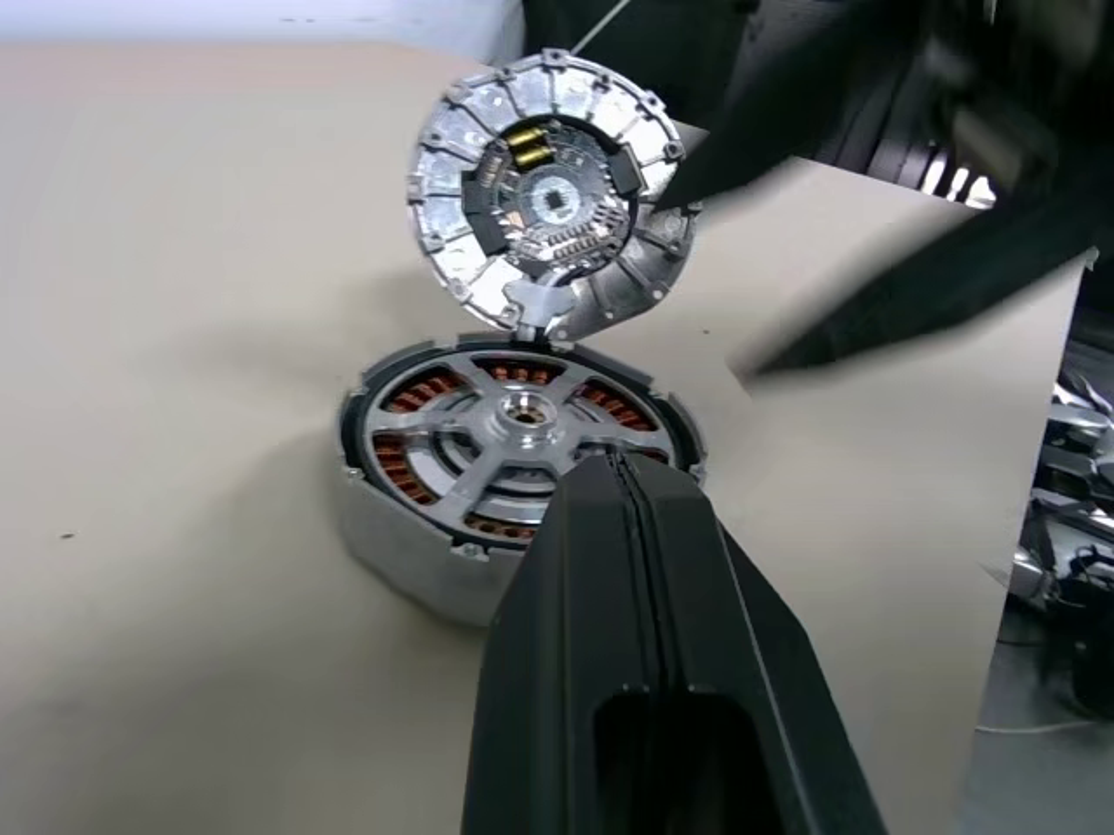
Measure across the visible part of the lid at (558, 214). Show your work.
Physical size ≈ 7.7 cm
Endpoints: (505, 68), (601, 330)
Apparent size = √((601 - 505)² + (330 - 68)²) = 279 px
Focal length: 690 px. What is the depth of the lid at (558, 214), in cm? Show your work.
Depth = focal length × physical size / apparent size = 690 × 7.7 / 279 = 19.0 cm
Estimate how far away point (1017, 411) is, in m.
0.272
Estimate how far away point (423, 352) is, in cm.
19.2
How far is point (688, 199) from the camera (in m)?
0.171
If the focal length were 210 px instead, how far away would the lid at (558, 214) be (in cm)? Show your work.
Depth = focal length × physical size / apparent size = 210 × 7.7 / 279 = 5.8 cm
